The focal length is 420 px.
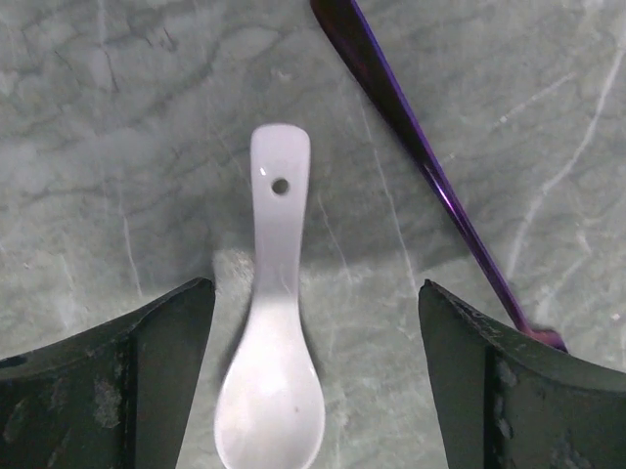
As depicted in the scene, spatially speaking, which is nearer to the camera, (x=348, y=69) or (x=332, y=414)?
(x=348, y=69)

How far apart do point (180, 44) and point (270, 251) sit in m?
0.069

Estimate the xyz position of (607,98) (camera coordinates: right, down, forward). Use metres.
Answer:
(0.098, -0.045, 0.134)

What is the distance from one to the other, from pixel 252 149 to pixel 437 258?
7.8 centimetres

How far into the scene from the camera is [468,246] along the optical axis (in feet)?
0.509

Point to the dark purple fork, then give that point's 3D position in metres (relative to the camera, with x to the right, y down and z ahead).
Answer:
[425,165], at (0.038, -0.023, 0.139)

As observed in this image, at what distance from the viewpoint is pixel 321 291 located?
0.160 meters

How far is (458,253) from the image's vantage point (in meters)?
0.157

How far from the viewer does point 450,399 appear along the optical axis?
0.107m

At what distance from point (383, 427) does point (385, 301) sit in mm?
72

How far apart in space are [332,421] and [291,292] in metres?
0.076

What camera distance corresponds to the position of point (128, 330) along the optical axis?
96mm

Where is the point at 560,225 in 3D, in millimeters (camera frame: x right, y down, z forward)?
(94, -3, 154)

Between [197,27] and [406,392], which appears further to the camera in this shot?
[406,392]

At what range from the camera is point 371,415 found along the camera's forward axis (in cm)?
19.2

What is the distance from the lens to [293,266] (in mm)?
151

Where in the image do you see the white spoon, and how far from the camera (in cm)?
(275,337), 16.1 cm

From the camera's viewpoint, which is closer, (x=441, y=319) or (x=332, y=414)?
(x=441, y=319)

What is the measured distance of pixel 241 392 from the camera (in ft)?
0.550
